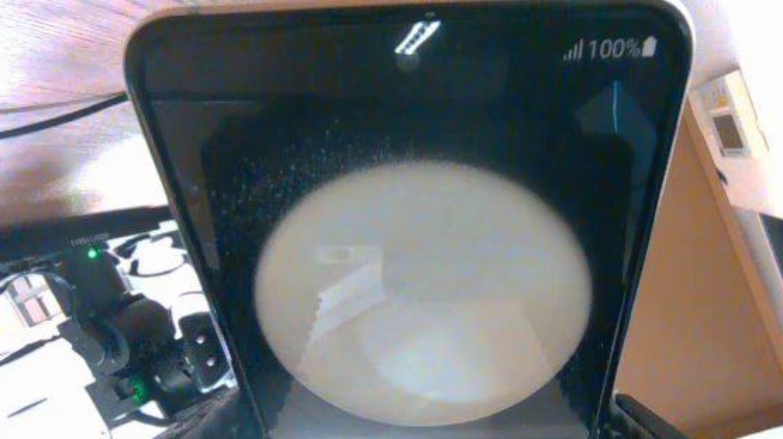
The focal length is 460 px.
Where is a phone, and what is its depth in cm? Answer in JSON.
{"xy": [413, 149], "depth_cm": 6.3}
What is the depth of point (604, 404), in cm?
8.8
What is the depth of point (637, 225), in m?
0.07
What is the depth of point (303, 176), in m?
0.07
